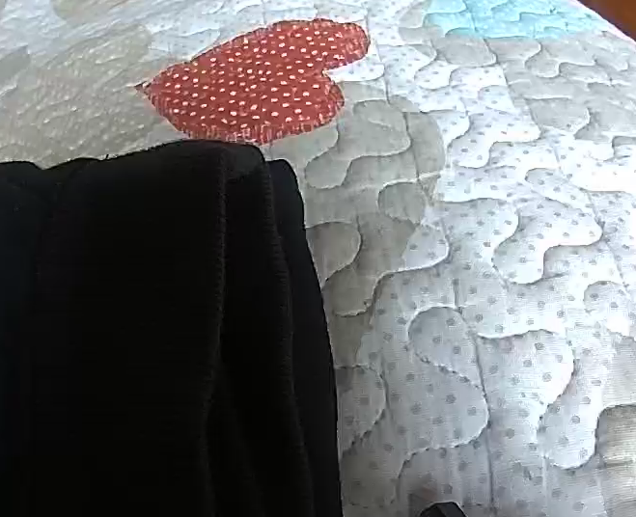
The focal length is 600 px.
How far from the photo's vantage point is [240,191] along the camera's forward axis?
12.8 centimetres

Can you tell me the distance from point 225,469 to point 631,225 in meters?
0.13

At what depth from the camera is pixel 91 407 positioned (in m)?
0.09

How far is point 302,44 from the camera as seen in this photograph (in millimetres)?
238

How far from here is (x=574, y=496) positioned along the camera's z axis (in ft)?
0.34

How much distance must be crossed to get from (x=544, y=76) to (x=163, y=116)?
147 millimetres

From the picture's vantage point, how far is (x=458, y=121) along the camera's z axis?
19.2 centimetres

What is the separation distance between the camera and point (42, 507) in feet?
0.27

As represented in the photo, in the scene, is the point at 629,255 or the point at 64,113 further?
the point at 64,113

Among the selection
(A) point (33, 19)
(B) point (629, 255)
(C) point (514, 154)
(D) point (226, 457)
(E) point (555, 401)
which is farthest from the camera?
(A) point (33, 19)

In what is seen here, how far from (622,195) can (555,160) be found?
0.02 metres

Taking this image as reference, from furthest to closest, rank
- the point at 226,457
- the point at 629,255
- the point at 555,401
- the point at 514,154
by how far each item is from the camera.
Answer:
1. the point at 514,154
2. the point at 629,255
3. the point at 555,401
4. the point at 226,457

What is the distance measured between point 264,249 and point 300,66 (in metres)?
0.13

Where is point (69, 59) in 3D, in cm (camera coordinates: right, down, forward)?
(-12.5, -11.0, 28.6)

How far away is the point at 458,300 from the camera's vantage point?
142 millimetres

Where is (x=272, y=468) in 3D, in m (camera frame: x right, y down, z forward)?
(-0.007, 0.036, 0.098)

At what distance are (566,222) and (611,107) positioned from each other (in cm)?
7.1

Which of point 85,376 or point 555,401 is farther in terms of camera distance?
point 555,401

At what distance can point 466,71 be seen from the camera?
213 millimetres

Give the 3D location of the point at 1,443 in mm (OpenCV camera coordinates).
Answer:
(-57, 33, 94)

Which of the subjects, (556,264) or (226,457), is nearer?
(226,457)

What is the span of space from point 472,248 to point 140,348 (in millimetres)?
93

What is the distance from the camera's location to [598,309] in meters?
0.14
